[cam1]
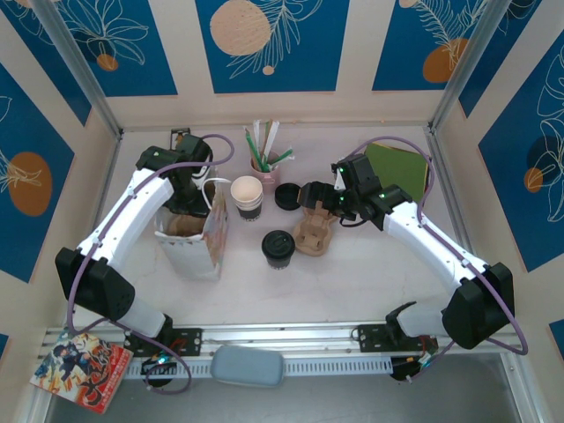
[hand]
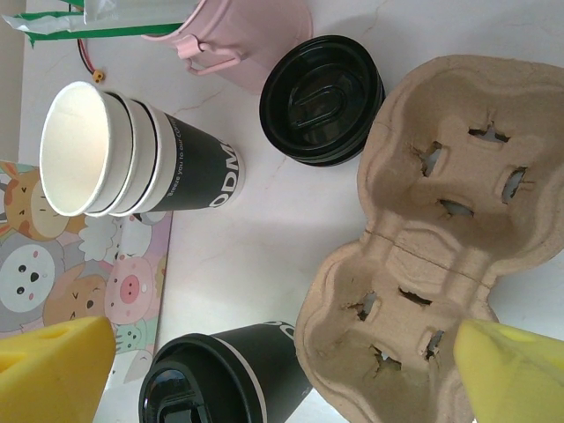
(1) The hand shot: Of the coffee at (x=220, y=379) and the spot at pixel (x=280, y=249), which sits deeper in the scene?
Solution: The spot at pixel (x=280, y=249).
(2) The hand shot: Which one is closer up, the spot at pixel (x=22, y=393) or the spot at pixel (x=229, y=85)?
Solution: The spot at pixel (x=22, y=393).
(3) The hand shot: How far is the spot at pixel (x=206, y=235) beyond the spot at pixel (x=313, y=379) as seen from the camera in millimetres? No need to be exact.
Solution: 135 mm.
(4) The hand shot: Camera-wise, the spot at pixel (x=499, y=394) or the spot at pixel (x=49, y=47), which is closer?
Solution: The spot at pixel (x=499, y=394).
